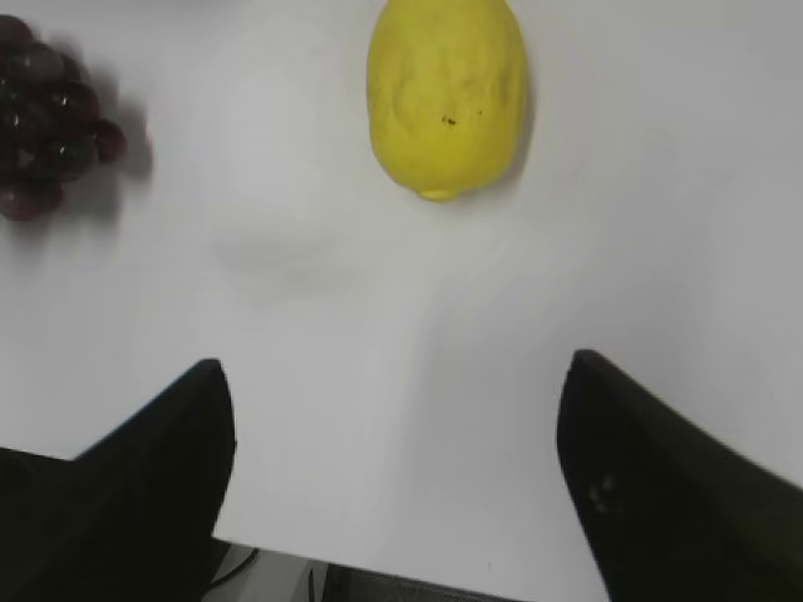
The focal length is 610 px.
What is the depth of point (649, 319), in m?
0.29
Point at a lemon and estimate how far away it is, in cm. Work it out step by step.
Position in the image: (447, 90)
Opposite edges: (369, 100), (528, 100)
Size in the image = 528 − 369 = 159 px
Real size ≈ 6.2 cm
Distance from the camera = focal length × real size / size in the image = 610 × 6.2 / 159 = 23.8 cm
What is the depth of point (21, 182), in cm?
25.6
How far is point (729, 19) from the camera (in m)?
0.27
